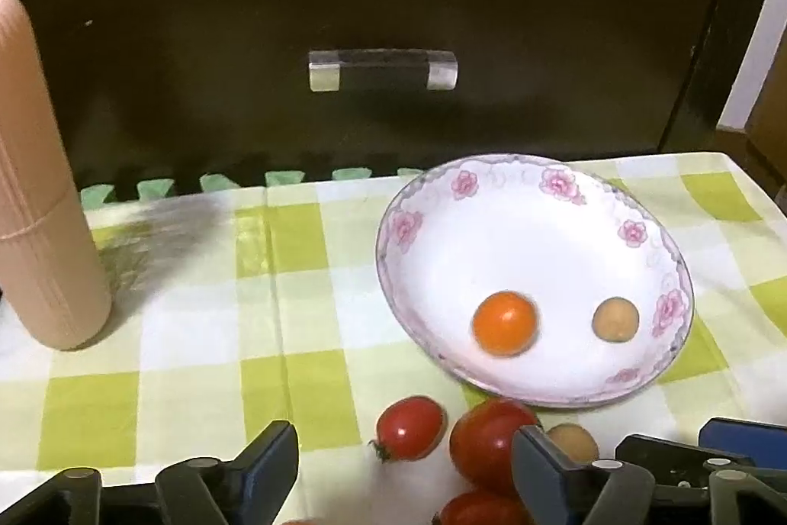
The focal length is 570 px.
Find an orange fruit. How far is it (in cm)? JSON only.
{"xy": [505, 321], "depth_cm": 27.5}
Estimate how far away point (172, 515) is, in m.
0.08
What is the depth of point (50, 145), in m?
0.20
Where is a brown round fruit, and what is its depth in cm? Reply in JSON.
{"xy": [615, 321], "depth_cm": 28.8}
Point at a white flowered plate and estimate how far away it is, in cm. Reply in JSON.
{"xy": [484, 225], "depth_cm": 34.6}
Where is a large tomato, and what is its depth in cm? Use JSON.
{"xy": [480, 442], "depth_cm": 23.2}
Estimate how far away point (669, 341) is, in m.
0.28
